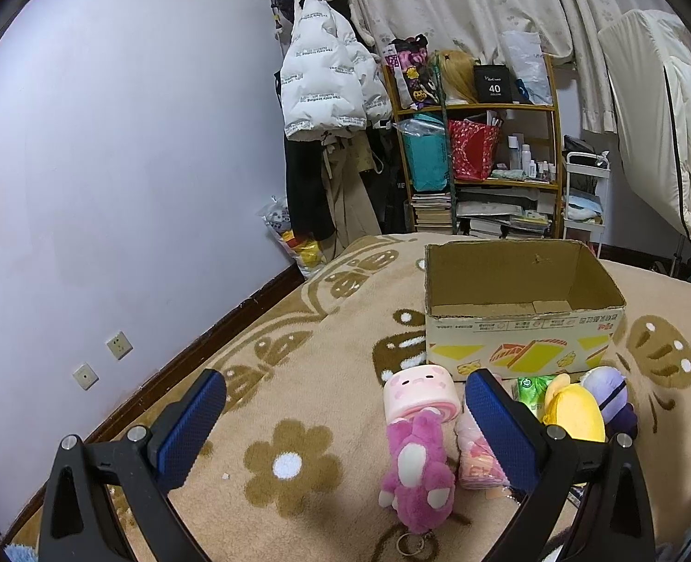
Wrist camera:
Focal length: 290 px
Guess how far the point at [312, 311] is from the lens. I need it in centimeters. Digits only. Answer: 50.8
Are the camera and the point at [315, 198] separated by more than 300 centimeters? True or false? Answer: false
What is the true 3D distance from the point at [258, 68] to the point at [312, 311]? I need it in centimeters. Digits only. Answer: 127.0
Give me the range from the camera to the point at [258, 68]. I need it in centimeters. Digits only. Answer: 105.3
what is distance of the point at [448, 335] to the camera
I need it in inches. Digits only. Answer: 10.4
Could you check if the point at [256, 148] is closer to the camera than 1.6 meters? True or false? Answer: true
